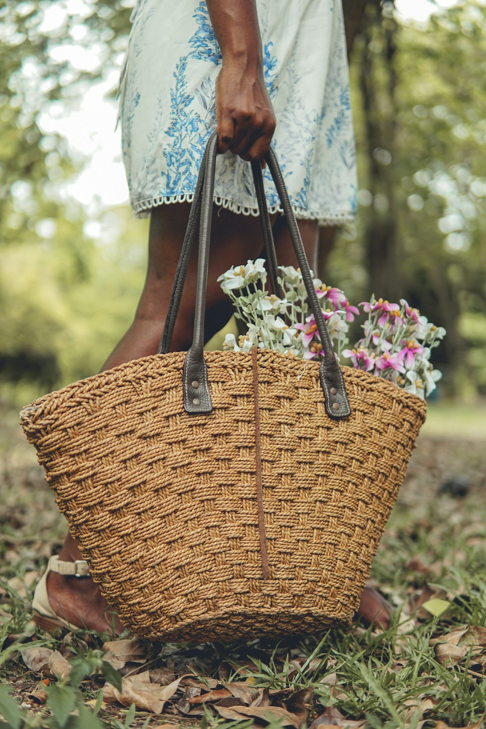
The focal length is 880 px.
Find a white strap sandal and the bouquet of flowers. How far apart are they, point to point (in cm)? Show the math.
White strap sandal: pixel (43, 598), depth ≈ 124.7 cm
Bouquet of flowers: pixel (299, 330), depth ≈ 121.1 cm
Difference in the image plane ≈ 52.4 cm
Depth difference = 124.7 - 121.1 = 3.6 cm
Total distance = √(difference in the image plane² + depth difference²) = √(52.4² + 3.6²) = 52.5 cm
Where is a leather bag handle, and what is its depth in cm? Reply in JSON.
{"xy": [196, 348], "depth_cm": 107.3}
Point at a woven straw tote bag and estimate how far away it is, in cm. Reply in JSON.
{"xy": [229, 472], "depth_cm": 109.0}
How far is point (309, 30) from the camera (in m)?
1.29
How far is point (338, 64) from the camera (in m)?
1.40
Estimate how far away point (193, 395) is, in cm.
108.0
